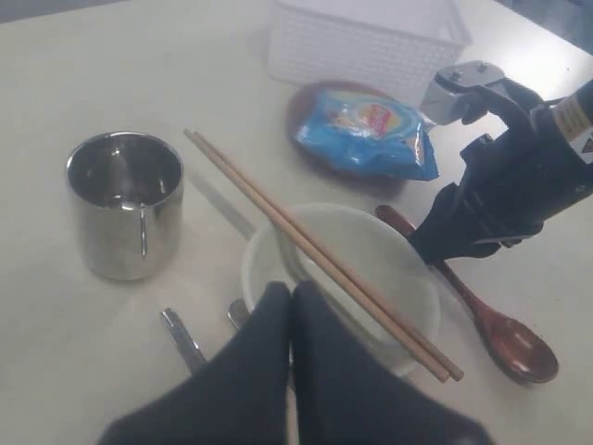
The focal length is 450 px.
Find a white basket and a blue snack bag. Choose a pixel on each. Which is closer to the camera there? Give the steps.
White basket: at (387, 45), depth ≈ 50.4 cm
Blue snack bag: at (367, 134), depth ≈ 42.5 cm
Comparison: 42.5 < 50.4
Closer: blue snack bag
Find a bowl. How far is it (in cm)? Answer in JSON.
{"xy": [361, 240], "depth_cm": 36.6}
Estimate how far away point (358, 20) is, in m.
0.486
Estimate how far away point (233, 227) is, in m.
0.395
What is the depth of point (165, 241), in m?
0.326
